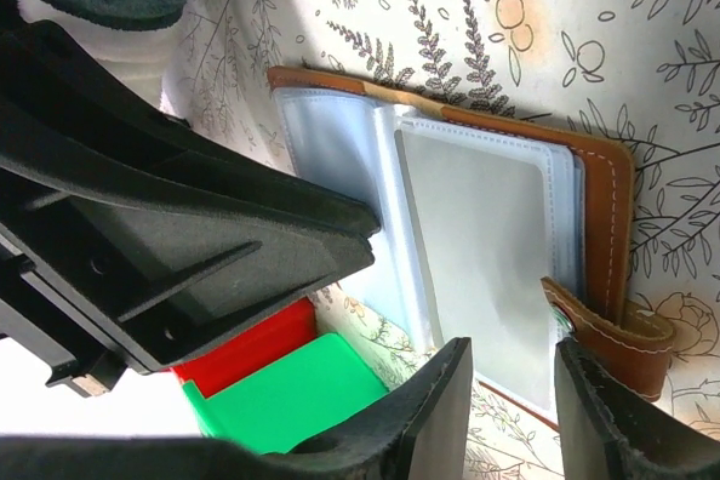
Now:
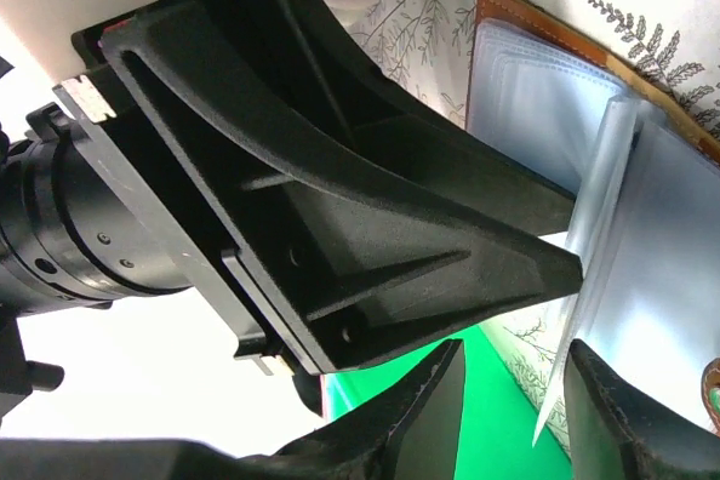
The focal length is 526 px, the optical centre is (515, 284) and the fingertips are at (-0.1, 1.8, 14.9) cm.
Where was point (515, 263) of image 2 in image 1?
[305, 246]
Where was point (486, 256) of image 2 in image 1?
[277, 243]
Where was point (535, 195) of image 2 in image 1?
[330, 209]
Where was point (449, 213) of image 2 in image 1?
[228, 209]
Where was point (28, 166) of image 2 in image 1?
out of view
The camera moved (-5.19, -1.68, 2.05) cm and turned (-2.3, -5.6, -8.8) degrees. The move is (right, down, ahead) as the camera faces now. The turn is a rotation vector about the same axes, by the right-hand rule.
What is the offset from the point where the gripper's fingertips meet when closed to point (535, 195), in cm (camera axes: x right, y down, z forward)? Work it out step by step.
Same point in image 1: (330, 209)
Lens distortion: small
Without the rotation = (330, 209) rotated by (2.3, 5.6, 8.8) degrees = (399, 167)
Shift in x = 399 − 535 = -136 px
Pixels from centre = 399 − 515 = -116 px
Depth = (focal length × move right − pixels from centre × move ahead) ÷ shift = (526 × (-5.19) − (-116) × 2.05) ÷ (-136) = (-2729.94 − (-237.8)) ÷ (-136) = -2492.14 ÷ (-136) = 18.3 cm
Right of the camera = (x − centre x) × depth ÷ focal length = (535 − 515) × 18.3 ÷ 526 = 0.7 cm
Down from the camera = (y − centre y) × depth ÷ focal length = (195 − 284) × 18.3 ÷ 526 = -3.1 cm
From the fingertips = (right, down, depth) − fingertips = (0.7, -3.1, 18.3) − (-0.1, 1.8, 14.9) = (0.8, -4.9, 3.4) cm
Between the fingers? no
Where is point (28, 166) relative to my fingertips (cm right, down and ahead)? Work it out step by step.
Same point in image 1: out of view, so can't triangulate
Estimated depth ≈ 14.9 cm
Right of the camera ≈ -14.0 cm
Down from the camera ≈ -3.4 cm
From the fingertips = (right, down, depth) − fingertips = (-14.0, -3.4, 14.9) − (-0.1, 1.8, 14.9) = (-13.9, -5.2, 0.0) cm
Between the fingers? no
